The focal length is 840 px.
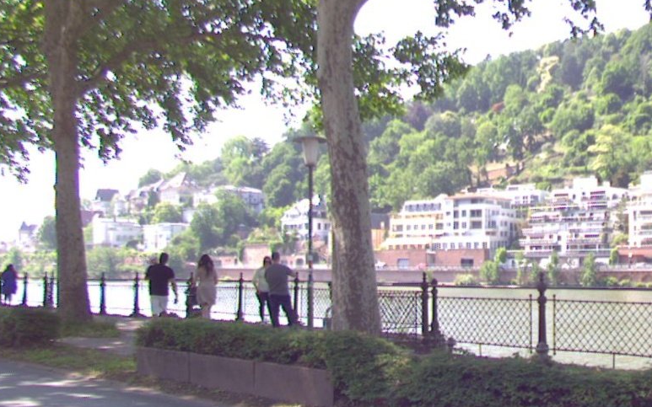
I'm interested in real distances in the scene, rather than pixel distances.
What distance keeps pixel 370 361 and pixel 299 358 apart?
1.22 m

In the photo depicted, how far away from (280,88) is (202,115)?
504 cm

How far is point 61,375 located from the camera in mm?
13211

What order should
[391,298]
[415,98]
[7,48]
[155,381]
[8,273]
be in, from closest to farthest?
[155,381]
[391,298]
[415,98]
[7,48]
[8,273]

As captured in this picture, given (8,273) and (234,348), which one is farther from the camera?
(8,273)

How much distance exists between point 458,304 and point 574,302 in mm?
2274

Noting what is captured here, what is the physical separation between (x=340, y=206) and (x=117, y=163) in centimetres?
2719

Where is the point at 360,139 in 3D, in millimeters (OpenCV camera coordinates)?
(519, -881, 12098)

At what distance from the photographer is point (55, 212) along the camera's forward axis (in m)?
20.4

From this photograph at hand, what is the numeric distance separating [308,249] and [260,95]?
37.4 ft

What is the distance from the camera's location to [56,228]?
800 inches

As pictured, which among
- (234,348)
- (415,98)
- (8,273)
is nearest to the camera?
(234,348)

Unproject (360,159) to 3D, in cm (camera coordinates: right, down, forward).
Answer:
(51, -60, 1201)

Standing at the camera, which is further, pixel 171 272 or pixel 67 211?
pixel 67 211

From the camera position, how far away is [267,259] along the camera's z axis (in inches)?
694

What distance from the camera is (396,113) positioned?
23206 millimetres

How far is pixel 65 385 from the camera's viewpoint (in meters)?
12.0

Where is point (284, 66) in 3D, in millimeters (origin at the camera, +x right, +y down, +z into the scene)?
(-1094, -3894, 25777)

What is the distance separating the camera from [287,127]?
26590 mm

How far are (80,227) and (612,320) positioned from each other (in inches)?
526

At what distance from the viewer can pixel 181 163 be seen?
33.2 metres

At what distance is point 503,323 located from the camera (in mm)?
12293

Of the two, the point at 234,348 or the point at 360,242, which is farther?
the point at 360,242
